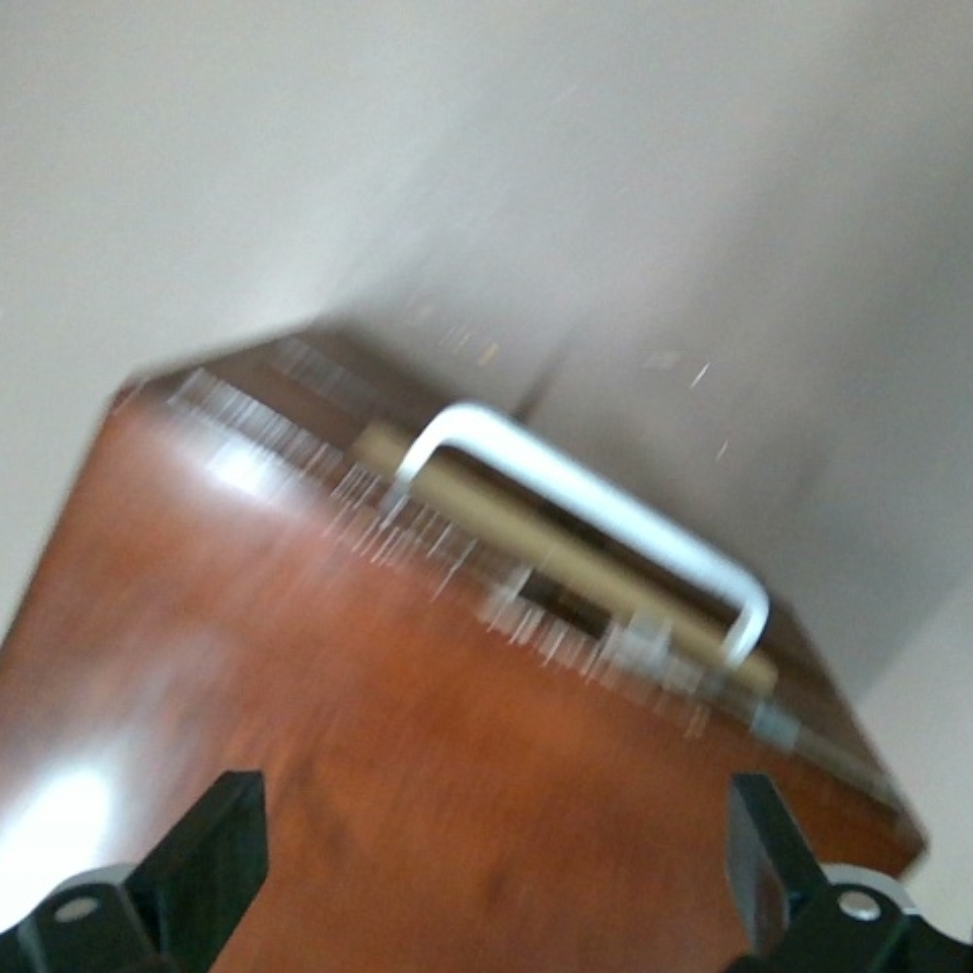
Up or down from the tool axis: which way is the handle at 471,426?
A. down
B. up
B
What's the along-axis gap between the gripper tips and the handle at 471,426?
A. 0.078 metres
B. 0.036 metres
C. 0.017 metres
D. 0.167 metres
D
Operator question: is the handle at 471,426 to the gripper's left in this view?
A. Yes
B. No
A
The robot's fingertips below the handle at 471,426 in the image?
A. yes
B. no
A
